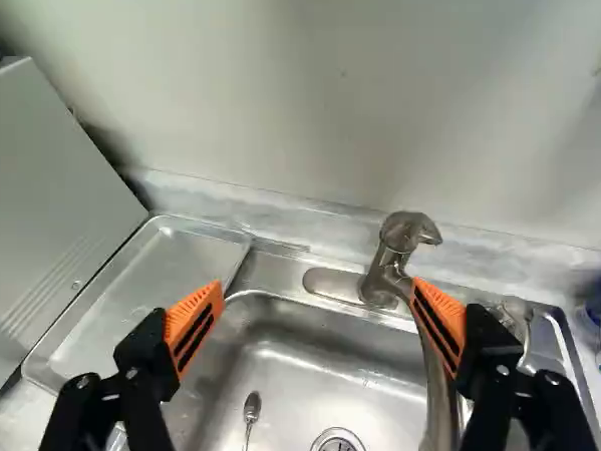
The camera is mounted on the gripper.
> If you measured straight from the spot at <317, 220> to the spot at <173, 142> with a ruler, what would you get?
Best guess: 11.2 inches.
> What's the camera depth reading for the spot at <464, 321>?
4.7 inches.
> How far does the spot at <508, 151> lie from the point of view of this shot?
Approximately 10.6 inches.
